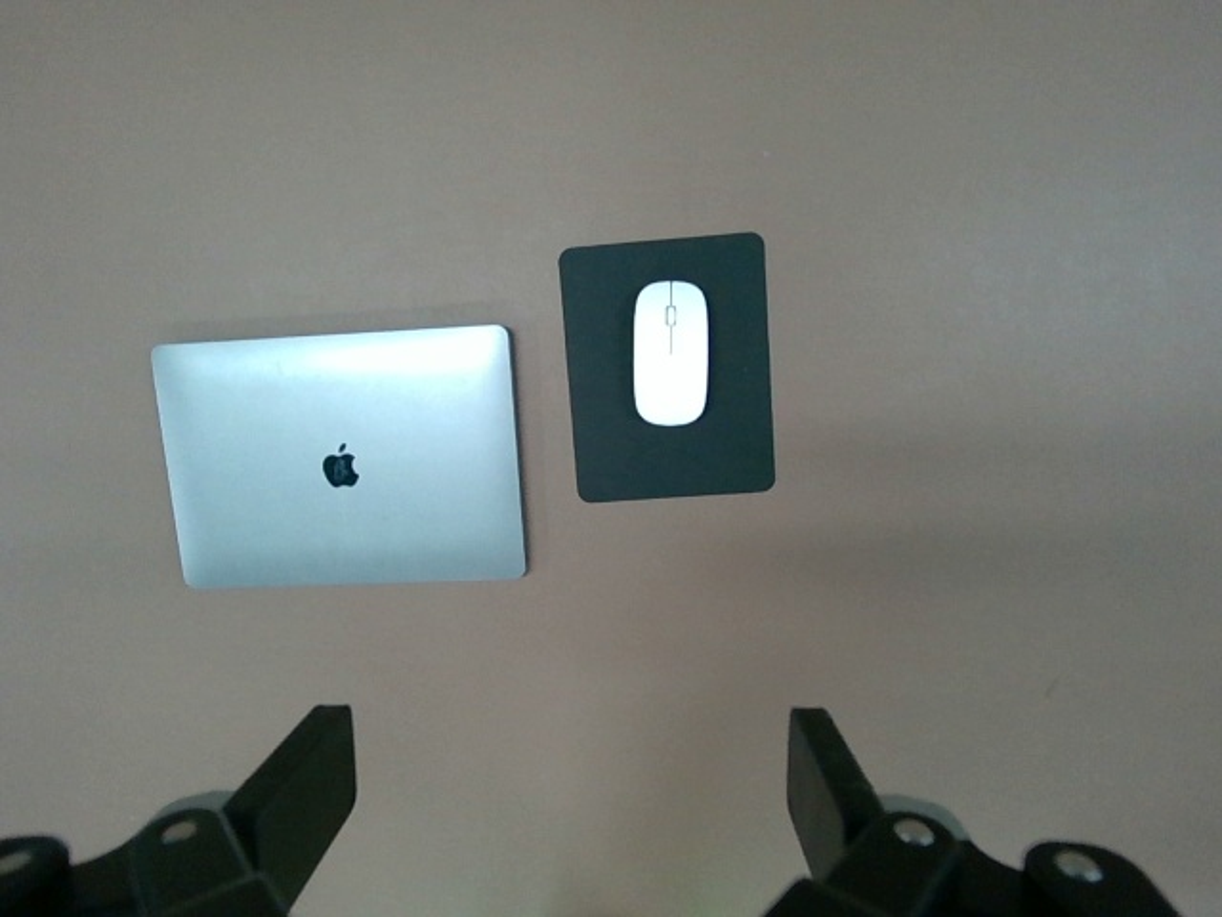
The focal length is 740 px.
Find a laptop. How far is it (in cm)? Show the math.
Location: (337, 459)
Opposite edges: (169, 471), (516, 451)
Apparent span = √((516 − 169)² + (471 − 451)²) = 348 px
Physical span ≈ 30.2 cm
Depth = focal length × physical span / apparent span = 740 × 30.2 / 348 = 64.2 cm
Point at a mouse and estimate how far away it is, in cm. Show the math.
Location: (673, 310)
Opposite edges: (671, 281), (671, 426)
Apparent span = 426 − 281 = 145 px
Physical span ≈ 11.4 cm
Depth = focal length × physical span / apparent span = 740 × 11.4 / 145 = 58.2 cm
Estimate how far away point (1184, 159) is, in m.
0.562
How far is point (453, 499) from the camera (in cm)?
61.9
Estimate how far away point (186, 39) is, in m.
0.580
